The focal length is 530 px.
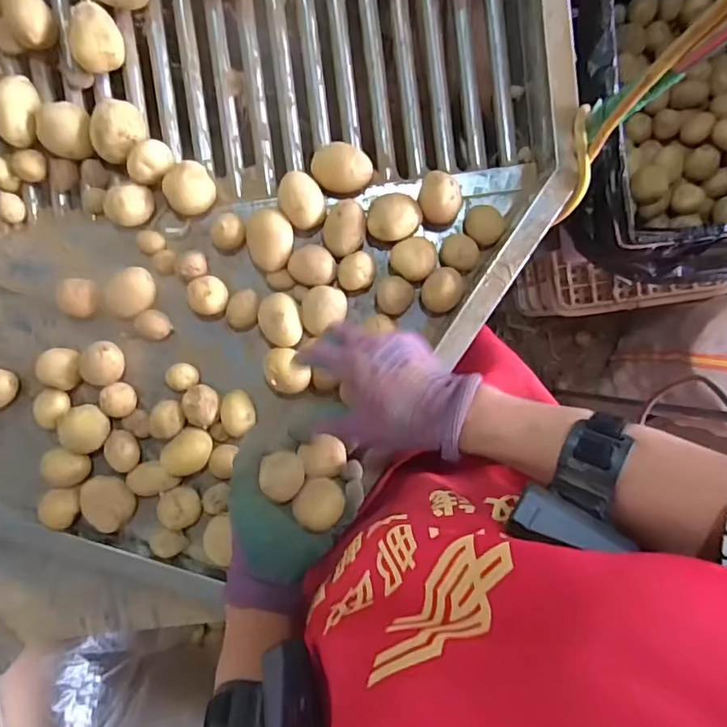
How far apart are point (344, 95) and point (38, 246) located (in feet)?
1.17

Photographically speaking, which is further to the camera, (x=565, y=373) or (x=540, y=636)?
(x=565, y=373)

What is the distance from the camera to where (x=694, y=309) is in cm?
99.4

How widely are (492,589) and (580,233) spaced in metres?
0.63

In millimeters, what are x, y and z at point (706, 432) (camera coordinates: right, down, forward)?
(687, 136, 1101)

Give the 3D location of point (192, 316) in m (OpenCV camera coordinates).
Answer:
(-0.179, -0.050, 0.550)

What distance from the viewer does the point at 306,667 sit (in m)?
0.36

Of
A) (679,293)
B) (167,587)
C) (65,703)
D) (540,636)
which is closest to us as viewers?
(540,636)

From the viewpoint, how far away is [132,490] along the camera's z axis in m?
0.55

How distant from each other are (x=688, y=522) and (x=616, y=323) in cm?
102.9

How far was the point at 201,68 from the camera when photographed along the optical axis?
1.728ft

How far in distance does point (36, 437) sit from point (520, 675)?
55.7 cm

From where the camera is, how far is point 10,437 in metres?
0.58

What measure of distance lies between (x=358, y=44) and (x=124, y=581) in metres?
0.62

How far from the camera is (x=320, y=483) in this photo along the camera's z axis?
450 mm

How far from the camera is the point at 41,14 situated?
48.0 cm

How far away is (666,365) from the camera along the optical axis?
1.04 m

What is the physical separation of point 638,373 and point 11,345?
1.12 meters

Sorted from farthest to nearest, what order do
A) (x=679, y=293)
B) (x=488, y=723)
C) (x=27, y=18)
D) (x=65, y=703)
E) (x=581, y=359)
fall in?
(x=581, y=359), (x=679, y=293), (x=65, y=703), (x=27, y=18), (x=488, y=723)

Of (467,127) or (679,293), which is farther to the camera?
(679,293)

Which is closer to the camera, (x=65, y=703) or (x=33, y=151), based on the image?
(x=33, y=151)

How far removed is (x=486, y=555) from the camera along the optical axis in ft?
0.97

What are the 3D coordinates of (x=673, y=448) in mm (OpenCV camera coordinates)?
(192, 52, 339)
